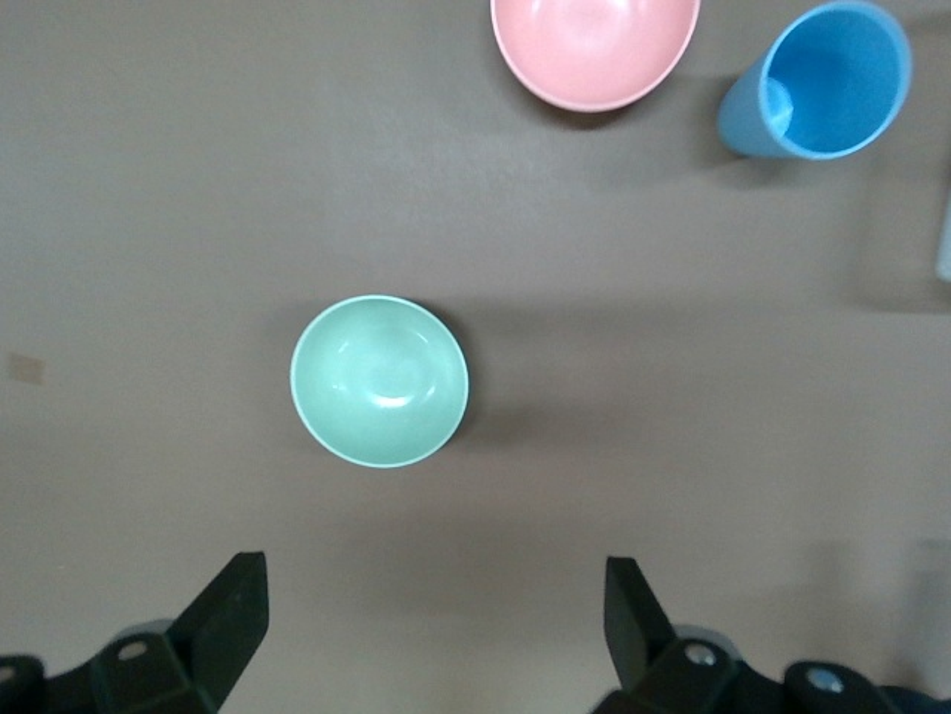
### To come at the blue cup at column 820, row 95 from its side facing away from the gripper, should you approach it from its right or left, in the camera's view?
Options: left | right
right

### To centre the blue cup, which direction would be counterproductive to pan, right or left?
Options: right | left
left

